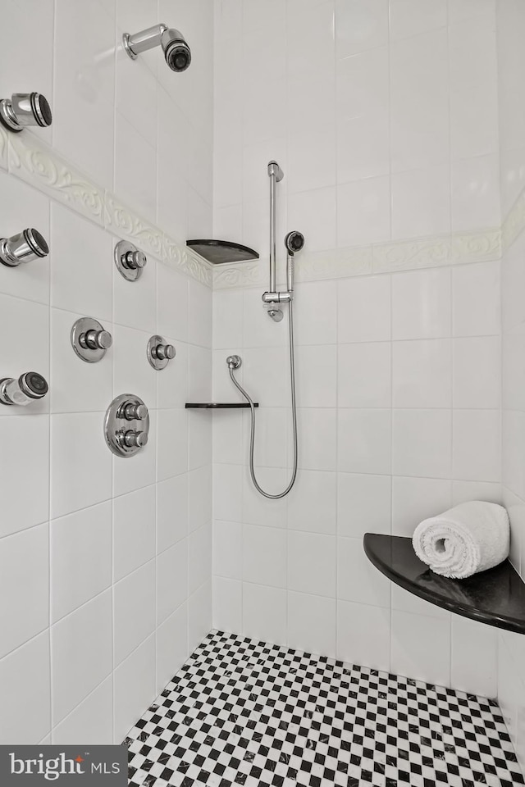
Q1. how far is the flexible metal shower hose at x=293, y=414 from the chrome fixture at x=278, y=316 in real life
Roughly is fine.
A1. 1 foot

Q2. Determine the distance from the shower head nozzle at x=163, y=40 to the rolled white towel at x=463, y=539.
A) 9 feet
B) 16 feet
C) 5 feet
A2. C) 5 feet

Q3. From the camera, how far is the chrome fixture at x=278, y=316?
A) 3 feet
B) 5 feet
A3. B) 5 feet

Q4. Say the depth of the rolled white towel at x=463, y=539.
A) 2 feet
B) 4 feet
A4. B) 4 feet

